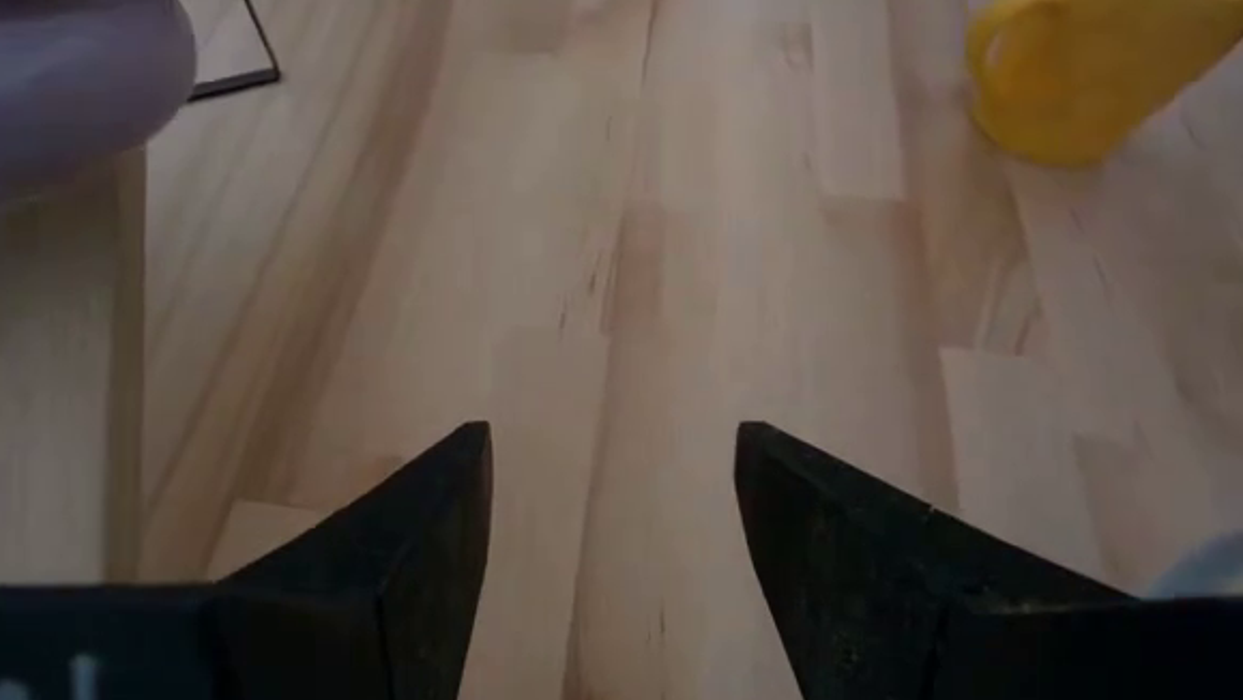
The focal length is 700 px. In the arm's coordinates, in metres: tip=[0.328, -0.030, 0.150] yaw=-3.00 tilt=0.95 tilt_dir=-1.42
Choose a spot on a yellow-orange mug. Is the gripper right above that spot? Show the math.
Yellow-orange mug: at (1110, 28)
Spot straight below the gripper: (598, 649)
Offset right in the picture ≈ 0.210 m
Offset up in the picture ≈ 0.212 m
Picture right, in the arm's axes = (cos(yaw), sin(yaw)) = (cos(-3.00), sin(-3.00)) = (-0.990, -0.141)
Picture up, in the arm's axes = (-sin(yaw), cos(yaw)) = (0.141, -0.990)
Move = offset right * picture right + offset up * picture up = 0.210 * (-0.990, -0.141) + 0.212 * (0.141, -0.990) = (-0.178, -0.239) m
Target = tip + move = (0.328, -0.030) + (-0.178, -0.239) = (0.150, -0.269) m
Distance to move = sqrt((-0.178)^2 + (-0.239)^2) = 0.298 m
Lined up (within 0.02 m)? 0.298 >= 0.02, so no
